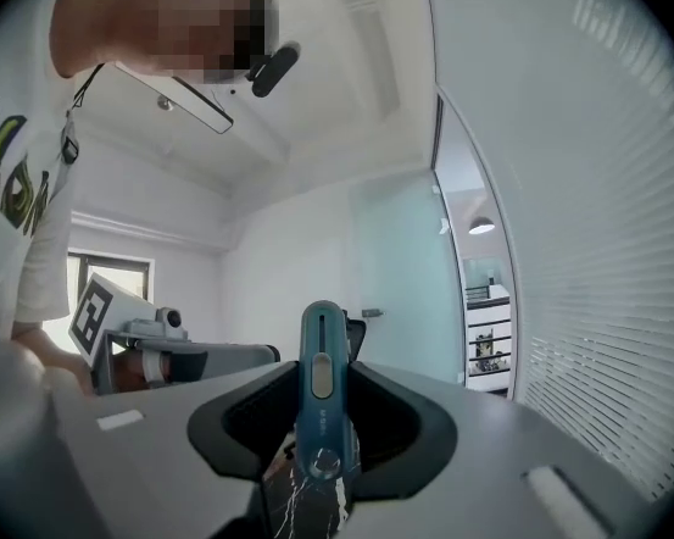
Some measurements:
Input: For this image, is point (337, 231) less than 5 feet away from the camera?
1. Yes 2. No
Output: 2. No
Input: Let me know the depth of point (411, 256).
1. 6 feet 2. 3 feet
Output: 1. 6 feet
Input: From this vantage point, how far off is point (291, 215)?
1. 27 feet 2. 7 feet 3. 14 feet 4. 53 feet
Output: 2. 7 feet
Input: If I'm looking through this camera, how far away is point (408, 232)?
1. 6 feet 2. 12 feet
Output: 1. 6 feet
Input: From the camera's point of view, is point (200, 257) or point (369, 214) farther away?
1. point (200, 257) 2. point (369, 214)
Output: 1. point (200, 257)
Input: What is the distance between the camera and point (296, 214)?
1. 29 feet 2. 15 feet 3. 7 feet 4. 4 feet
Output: 3. 7 feet
